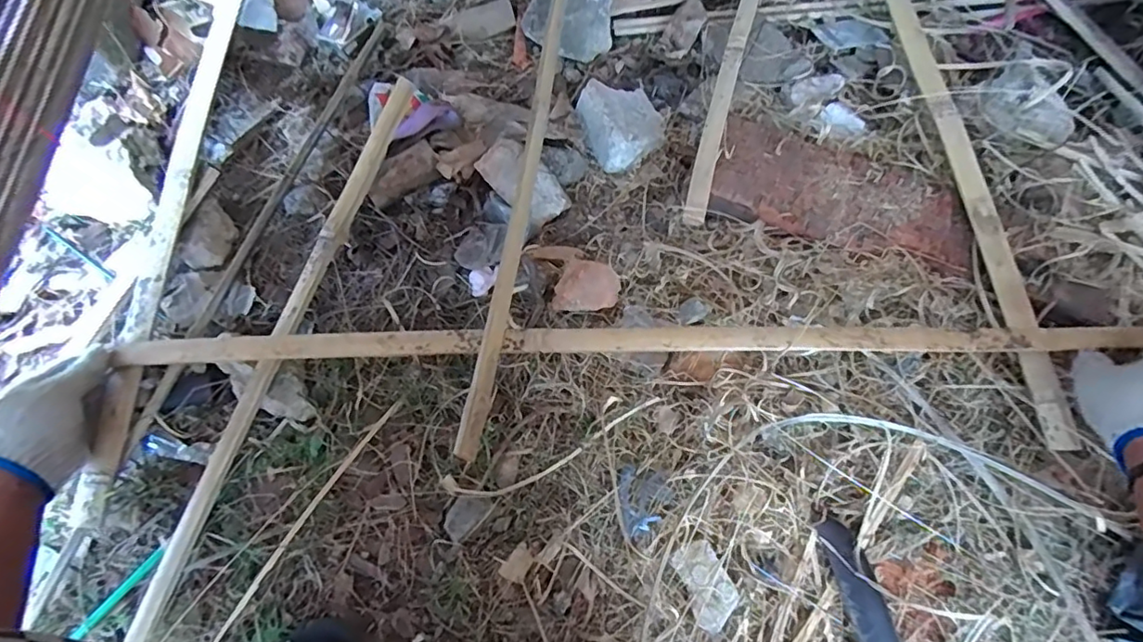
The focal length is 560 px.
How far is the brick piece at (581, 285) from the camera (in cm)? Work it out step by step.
Opposite edges: (553, 286), (621, 286)
Physical span ≈ 7.2 cm
Span in the image = 621 - 553 = 68 px
Depth = focal length × physical span / span in the image = 560 × 7.2 / 68 = 59.3 cm
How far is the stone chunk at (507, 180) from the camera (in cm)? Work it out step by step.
Opposite edges: (489, 148), (557, 216)
Physical span ≈ 10.7 cm
Span in the image = √((557 - 489)² + (216 - 148)²) = 96 px
Depth = focal length × physical span / span in the image = 560 × 10.7 / 96 = 62.4 cm
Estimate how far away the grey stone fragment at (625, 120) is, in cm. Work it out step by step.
Opposite edges: (611, 87), (611, 173)
Physical span ≈ 10.5 cm
Span in the image = 173 - 87 = 86 px
Depth = focal length × physical span / span in the image = 560 × 10.5 / 86 = 68.4 cm
